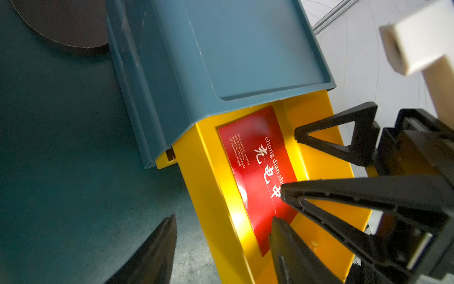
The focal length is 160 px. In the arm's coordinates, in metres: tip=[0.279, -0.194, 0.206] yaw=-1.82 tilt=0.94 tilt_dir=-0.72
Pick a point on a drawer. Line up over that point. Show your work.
Drawer: pixel (199, 196)
Where the gripper would land: (216, 224)
Error right in the image ≈ -0.007 m
Error up in the image ≈ 0.017 m
Image right, in the arm's axes = (cos(yaw), sin(yaw)) = (cos(-1.82), sin(-1.82)) = (-0.247, -0.969)
Image up, in the arm's axes = (-sin(yaw), cos(yaw)) = (0.969, -0.247)
Move = error right × image right + error up × image up = -0.007 × (-0.247, -0.969) + 0.017 × (0.969, -0.247) = (0.018, 0.003) m
Goal = tip + move = (0.279, -0.194) + (0.018, 0.003) = (0.297, -0.191) m
Length of the move = √(0.018² + 0.003²) = 0.018 m
Lined up already (within 0.02 m)? 0.018 < 0.02, so yes
